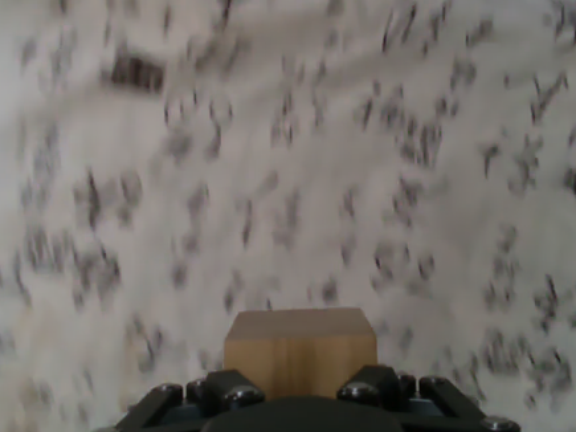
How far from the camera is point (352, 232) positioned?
0.388 metres

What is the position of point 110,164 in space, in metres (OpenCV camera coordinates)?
(-0.112, -0.032, 0.385)

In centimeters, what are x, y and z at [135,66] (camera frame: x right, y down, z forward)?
(-9.3, -9.1, 37.0)

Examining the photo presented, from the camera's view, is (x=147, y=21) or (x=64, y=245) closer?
(x=147, y=21)

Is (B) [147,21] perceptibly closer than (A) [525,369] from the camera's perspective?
Yes

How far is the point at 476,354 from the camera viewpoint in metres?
0.392

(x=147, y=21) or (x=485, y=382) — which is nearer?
(x=147, y=21)

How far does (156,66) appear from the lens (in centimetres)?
37.0

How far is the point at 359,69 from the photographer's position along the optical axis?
1.222 feet

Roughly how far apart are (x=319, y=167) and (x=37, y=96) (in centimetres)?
18.1

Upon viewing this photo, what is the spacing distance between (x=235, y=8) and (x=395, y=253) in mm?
181

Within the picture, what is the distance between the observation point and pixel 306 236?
1.274 ft

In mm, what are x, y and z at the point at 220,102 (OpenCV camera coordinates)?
(-43, -72, 382)

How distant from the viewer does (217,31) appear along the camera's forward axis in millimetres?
348

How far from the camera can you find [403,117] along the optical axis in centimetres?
38.2

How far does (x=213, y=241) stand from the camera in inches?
15.30

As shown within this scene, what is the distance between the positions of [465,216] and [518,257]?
4.4cm

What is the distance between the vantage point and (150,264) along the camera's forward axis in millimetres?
389

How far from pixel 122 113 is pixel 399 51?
17.7cm

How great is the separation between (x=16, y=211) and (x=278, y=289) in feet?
0.568

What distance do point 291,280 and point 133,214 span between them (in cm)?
11.0
